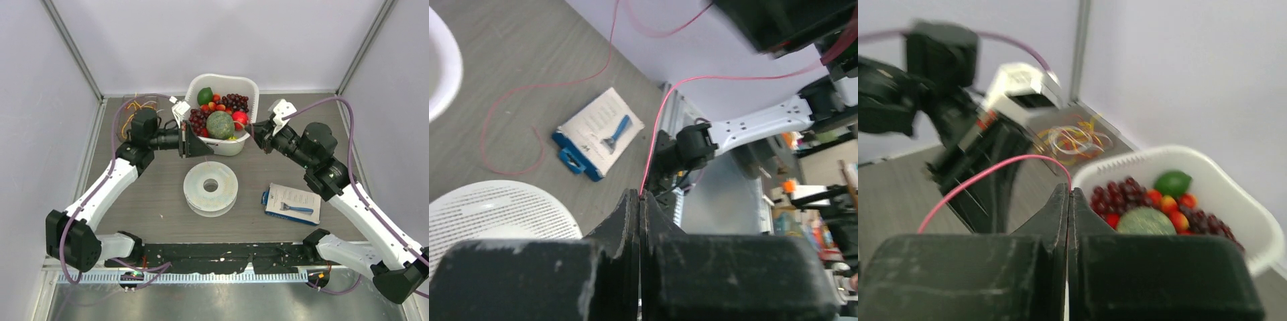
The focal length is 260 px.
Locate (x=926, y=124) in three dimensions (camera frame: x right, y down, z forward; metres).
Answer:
(-0.418, -0.103, 0.741)

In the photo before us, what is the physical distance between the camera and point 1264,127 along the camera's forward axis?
20.50 inches

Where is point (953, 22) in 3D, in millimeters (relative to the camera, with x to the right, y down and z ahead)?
(-294, -338, 636)

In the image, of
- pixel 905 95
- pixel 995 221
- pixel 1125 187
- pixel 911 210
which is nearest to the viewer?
pixel 995 221

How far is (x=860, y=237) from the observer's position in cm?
52.2

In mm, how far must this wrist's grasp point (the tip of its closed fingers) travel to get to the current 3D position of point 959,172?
150

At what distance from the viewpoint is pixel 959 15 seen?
0.634 metres

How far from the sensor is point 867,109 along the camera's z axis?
0.255 m

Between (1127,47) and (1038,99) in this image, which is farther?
(1127,47)

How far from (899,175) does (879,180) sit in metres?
0.044

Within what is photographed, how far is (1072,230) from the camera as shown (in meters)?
0.085

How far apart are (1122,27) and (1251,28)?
0.333 metres

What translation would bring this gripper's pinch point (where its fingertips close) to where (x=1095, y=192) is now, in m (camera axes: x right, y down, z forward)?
(0.047, 0.048, 0.389)

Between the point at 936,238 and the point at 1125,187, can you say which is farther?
the point at 1125,187

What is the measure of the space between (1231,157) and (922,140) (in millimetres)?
823

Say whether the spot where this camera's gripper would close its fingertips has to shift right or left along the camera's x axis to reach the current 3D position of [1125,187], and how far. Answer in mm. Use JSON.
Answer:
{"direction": "right", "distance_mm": 107}

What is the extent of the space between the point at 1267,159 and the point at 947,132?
59.3cm

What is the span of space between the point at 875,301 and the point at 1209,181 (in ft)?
2.081

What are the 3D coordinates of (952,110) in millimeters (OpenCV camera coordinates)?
(-131, -54, 282)

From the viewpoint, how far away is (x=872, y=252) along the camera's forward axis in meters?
0.503

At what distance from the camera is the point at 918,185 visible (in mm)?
630

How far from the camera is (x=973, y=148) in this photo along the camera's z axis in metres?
0.249

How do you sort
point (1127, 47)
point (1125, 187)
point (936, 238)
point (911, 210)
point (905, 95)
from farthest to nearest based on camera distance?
1. point (1127, 47)
2. point (911, 210)
3. point (1125, 187)
4. point (905, 95)
5. point (936, 238)

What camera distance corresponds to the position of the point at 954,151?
252mm

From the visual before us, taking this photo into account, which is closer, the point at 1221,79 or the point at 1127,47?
the point at 1221,79

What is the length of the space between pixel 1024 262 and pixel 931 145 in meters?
0.810

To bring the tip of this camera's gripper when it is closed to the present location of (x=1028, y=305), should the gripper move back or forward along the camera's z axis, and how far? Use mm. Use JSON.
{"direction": "back", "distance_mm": 114}
